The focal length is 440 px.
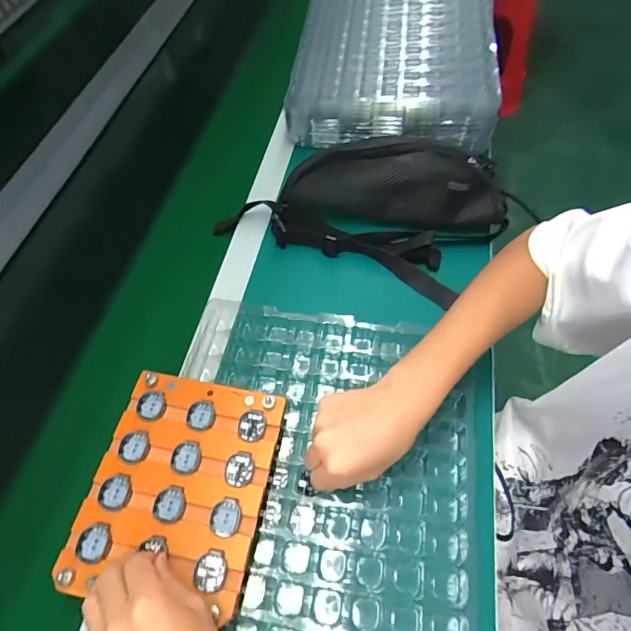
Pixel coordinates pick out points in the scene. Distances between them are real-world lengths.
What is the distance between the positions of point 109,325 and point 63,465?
227 millimetres

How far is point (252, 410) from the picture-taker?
41.6 cm

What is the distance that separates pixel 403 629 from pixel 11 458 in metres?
0.61

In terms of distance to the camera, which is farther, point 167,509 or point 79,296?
point 79,296

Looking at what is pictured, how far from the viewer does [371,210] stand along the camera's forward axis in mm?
566

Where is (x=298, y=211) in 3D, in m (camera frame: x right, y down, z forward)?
(-0.021, -0.133, 0.561)

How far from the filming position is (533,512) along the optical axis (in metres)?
0.45

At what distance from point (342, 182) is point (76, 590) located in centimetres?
49.6

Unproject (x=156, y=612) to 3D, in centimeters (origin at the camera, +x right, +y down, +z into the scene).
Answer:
(-10.0, 18.6, 27.4)

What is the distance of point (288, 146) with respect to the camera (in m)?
0.71

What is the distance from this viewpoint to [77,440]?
2.257ft

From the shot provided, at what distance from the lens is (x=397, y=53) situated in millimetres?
683

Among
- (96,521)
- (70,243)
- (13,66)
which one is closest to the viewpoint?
(96,521)

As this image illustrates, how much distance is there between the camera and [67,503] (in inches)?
26.08

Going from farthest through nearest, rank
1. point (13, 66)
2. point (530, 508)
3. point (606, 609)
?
point (13, 66), point (530, 508), point (606, 609)

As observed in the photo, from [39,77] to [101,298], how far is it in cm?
131.7

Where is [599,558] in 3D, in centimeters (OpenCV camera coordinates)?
(21.3, 18.2, 32.8)

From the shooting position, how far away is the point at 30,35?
1.35m

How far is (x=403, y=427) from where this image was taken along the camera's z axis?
35.6 cm

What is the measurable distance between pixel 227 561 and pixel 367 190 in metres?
0.43

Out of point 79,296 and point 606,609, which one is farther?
point 79,296

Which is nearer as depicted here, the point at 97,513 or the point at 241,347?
the point at 97,513

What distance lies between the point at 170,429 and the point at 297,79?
0.55m
